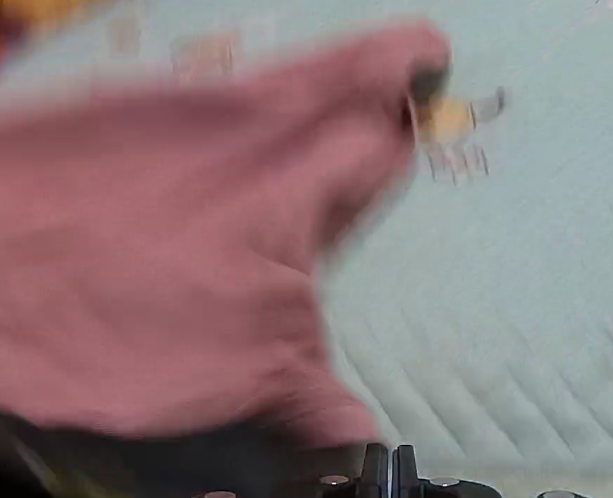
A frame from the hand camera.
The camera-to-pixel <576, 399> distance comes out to 7.1 inches.
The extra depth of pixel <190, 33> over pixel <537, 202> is 16.4 inches.
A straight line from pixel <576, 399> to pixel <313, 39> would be 18.5 inches long.
